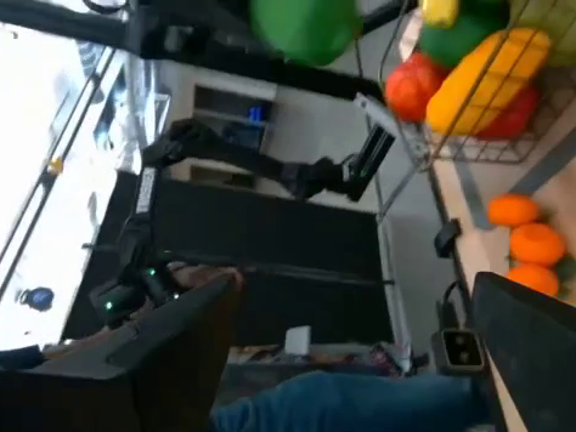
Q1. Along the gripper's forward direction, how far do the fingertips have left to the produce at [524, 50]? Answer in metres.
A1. 0.24 metres.

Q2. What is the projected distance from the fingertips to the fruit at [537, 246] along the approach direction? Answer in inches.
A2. 9 inches.

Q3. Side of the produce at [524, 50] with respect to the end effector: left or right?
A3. Pretty sure it's right.

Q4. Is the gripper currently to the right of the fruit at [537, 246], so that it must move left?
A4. No

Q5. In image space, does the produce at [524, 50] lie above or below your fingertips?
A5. In the shot, the produce at [524, 50] is above the fingertips.

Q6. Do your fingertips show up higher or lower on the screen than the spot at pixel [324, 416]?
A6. The fingertips are higher in the 2D image.

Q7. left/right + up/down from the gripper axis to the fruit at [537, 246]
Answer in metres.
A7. Move 0.18 metres to the right and 0.09 metres down.

